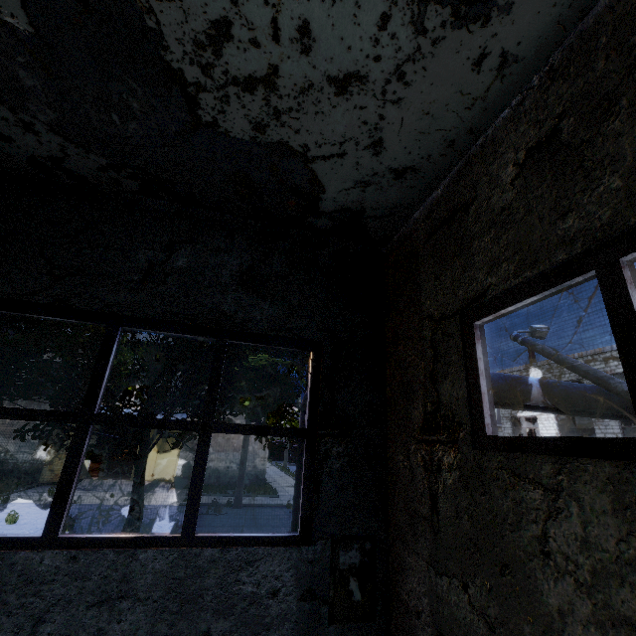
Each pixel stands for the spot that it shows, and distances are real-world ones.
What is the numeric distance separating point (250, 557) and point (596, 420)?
2903 cm

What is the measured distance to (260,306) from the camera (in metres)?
4.53

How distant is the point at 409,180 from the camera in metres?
4.02

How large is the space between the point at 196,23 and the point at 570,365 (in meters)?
9.34

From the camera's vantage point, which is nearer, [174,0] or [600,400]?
[174,0]

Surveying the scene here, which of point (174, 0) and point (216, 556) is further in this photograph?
point (216, 556)

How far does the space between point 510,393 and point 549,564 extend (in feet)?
15.6

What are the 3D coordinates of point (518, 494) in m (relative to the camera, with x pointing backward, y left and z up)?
(-2.37, -1.49, -1.32)

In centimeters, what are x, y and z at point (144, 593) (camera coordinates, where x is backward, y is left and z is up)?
(-320, 174, -277)

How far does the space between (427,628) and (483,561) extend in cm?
118

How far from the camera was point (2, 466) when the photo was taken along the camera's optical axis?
66.9ft

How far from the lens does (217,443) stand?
79.0 feet

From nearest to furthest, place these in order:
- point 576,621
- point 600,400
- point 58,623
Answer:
point 576,621 → point 58,623 → point 600,400

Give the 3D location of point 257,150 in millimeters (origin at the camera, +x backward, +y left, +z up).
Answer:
(-3740, 707, 1969)

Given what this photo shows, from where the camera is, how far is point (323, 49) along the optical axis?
2727mm

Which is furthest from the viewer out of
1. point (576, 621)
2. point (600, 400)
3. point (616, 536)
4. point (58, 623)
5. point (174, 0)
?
point (600, 400)

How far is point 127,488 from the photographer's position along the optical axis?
20672mm

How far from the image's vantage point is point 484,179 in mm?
3260

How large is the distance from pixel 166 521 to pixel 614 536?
17128mm

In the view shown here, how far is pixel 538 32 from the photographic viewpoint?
8.29 feet

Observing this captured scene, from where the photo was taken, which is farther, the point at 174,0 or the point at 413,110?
the point at 413,110

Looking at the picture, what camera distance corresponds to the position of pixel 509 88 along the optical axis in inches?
115

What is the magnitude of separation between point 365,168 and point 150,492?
23983mm
